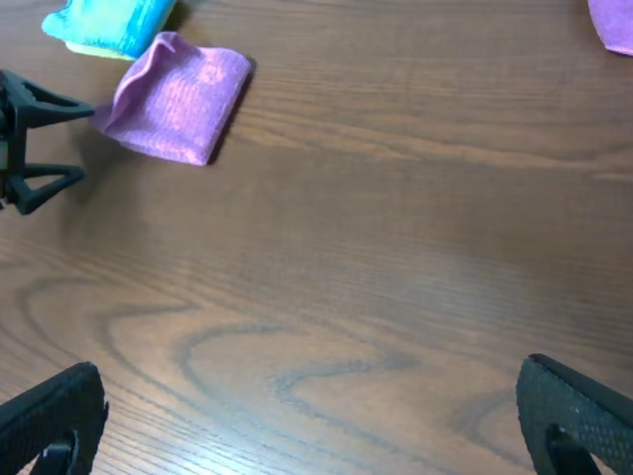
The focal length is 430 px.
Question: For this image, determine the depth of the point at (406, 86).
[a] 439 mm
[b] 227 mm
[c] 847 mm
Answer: a

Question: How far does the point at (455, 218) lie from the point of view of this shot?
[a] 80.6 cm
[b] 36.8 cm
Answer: b

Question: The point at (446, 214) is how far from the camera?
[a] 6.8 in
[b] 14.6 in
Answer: b

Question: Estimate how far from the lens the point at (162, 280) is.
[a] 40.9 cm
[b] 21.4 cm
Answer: a

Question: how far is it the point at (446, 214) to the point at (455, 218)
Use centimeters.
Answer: 0.8 cm

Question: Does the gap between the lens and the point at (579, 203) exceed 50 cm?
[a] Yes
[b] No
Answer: b

